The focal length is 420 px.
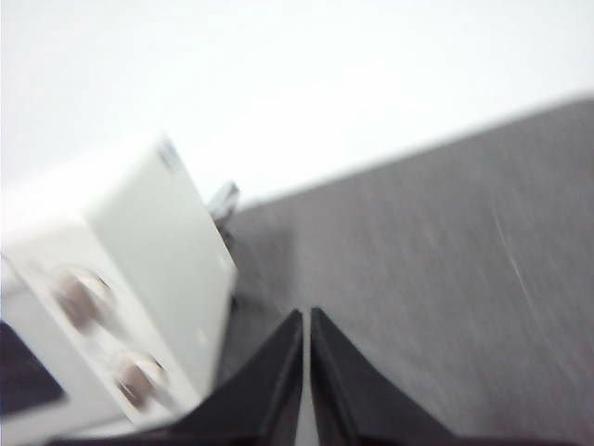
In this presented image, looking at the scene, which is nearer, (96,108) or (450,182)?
(450,182)

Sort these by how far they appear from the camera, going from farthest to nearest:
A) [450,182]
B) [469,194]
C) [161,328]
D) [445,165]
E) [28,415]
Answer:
1. [445,165]
2. [450,182]
3. [469,194]
4. [28,415]
5. [161,328]

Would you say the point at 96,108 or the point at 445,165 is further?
the point at 96,108

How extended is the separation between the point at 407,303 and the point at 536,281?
0.112 m

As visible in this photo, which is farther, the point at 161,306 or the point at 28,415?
the point at 28,415

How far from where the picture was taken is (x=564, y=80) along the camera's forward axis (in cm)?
67.7

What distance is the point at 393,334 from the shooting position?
368 mm

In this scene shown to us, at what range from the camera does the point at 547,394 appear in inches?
10.88

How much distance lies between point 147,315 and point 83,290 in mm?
44

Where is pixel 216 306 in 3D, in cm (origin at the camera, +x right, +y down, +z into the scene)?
(-8.7, 8.3, 41.3)

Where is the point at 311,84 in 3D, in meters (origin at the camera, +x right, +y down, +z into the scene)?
(0.011, -0.221, 0.674)

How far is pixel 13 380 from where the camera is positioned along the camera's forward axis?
1.038ft

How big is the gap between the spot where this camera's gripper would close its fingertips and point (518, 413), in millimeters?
224

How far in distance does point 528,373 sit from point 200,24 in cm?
61.2

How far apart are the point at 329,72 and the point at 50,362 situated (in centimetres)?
54.5

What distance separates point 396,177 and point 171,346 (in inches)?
18.07

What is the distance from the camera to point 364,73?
0.668 meters

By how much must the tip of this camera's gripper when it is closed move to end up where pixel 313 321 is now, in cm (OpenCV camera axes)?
(0.1, -0.3, -1.0)

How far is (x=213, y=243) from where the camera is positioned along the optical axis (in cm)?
46.4

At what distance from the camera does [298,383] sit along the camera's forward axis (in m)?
0.106

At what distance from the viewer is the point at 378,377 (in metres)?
0.083

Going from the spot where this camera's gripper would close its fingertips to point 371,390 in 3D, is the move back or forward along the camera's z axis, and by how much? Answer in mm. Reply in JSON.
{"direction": "back", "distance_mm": 45}

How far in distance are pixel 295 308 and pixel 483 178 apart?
0.312 m

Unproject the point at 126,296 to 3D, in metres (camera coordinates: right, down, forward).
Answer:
(-0.119, 0.051, 0.282)

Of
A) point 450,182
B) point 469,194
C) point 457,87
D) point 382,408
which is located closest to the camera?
point 382,408

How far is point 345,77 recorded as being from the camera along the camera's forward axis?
2.199 feet

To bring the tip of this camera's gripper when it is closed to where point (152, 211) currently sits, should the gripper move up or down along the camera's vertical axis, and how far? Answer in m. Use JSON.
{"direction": "up", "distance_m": 0.038}
